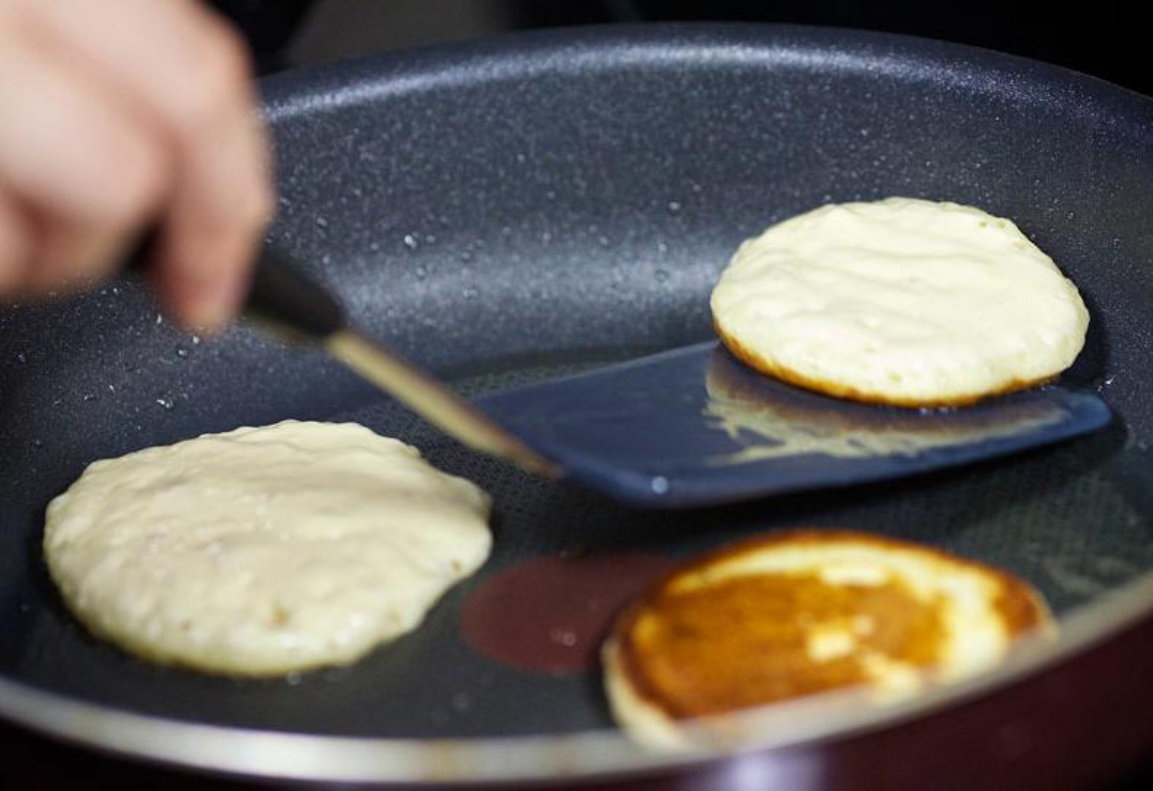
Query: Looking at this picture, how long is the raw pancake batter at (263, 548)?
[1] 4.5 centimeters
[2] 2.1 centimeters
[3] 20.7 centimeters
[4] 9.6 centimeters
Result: [4]
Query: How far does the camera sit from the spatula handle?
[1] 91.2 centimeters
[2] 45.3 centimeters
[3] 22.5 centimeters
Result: [2]
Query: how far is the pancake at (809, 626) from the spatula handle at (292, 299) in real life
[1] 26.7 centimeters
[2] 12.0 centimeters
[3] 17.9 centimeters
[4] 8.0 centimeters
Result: [2]
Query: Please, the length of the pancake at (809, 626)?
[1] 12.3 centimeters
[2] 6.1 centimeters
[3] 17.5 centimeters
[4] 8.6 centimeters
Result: [4]
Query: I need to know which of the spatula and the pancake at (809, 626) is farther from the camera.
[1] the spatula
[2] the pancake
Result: [1]
